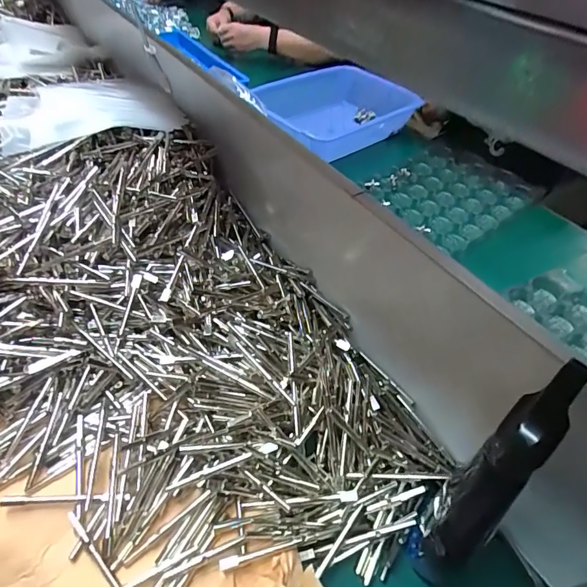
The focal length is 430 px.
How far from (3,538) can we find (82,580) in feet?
0.28

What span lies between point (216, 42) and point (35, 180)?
105.4 centimetres

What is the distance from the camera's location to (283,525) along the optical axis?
39.9cm

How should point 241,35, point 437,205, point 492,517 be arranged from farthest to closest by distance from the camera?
point 241,35 → point 437,205 → point 492,517

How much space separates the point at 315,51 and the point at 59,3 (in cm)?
69.6

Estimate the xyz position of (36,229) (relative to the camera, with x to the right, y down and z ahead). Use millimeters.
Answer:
(-328, -82, 544)

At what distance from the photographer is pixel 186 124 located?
68.8 centimetres

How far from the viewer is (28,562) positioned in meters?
0.38

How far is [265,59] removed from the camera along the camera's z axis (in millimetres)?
1392

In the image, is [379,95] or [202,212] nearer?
[202,212]

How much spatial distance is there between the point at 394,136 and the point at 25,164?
80.4cm

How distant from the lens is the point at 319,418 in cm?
45.8

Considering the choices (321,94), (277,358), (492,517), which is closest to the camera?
(492,517)

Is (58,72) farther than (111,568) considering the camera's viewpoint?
Yes

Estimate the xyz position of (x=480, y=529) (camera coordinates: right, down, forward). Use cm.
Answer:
(13.1, 16.6, 29.9)

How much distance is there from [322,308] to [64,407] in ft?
1.04

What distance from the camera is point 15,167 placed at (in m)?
0.62

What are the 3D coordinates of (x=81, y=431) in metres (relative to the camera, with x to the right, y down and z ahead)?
(-0.226, 0.148, 0.454)

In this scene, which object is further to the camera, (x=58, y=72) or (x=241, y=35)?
(x=241, y=35)

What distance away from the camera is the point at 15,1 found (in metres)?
1.11

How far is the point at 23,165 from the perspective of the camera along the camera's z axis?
619 mm

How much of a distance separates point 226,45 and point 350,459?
54.07 inches

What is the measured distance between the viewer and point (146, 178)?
599mm
